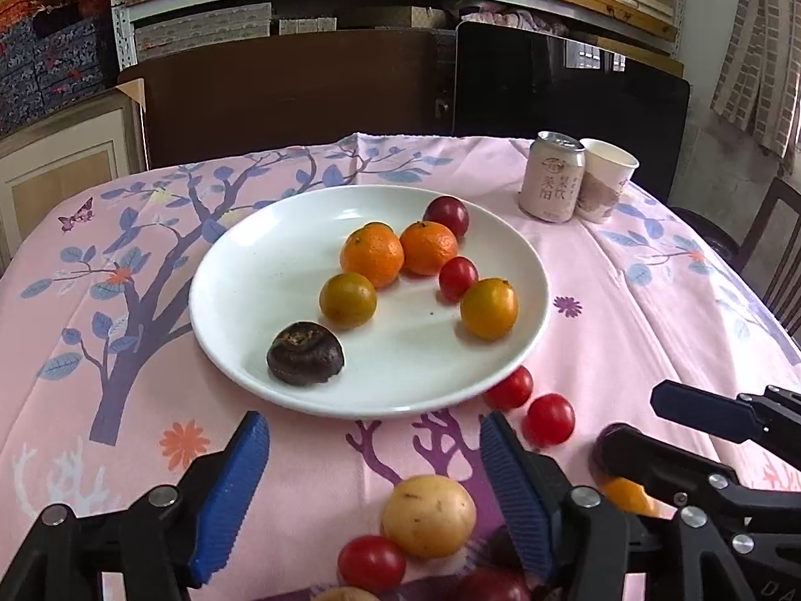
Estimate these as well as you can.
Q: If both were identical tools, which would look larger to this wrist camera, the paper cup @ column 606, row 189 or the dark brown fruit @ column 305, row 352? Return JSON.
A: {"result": "the dark brown fruit"}
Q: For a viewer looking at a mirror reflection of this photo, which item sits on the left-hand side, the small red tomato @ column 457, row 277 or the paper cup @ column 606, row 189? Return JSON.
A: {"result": "the paper cup"}
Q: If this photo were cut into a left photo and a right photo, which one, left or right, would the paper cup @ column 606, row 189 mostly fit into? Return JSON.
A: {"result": "right"}
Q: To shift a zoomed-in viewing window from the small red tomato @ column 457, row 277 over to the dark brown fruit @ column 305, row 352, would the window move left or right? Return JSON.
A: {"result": "left"}
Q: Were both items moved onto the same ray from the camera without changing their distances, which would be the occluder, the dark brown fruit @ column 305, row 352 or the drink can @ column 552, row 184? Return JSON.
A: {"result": "the dark brown fruit"}
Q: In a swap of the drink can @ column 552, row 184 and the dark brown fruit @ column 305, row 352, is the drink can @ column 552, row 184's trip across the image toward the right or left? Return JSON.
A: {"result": "left"}
